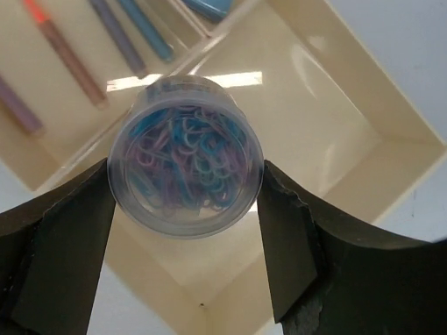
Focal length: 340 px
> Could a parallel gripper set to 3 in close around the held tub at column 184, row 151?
yes
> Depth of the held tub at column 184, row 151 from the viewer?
13.4 cm or so.
